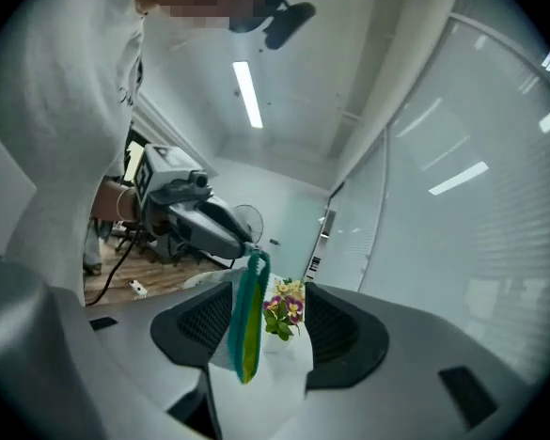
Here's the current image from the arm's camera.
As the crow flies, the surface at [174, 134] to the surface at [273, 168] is 216.2 cm.
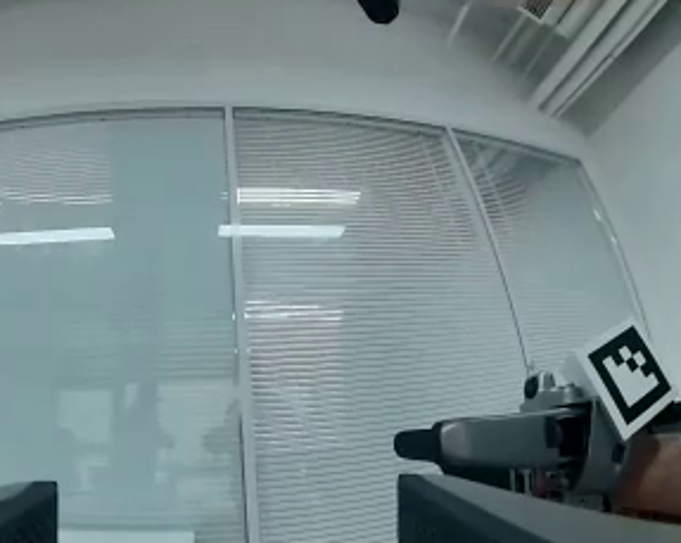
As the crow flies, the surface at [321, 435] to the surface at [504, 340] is 81.4 cm.
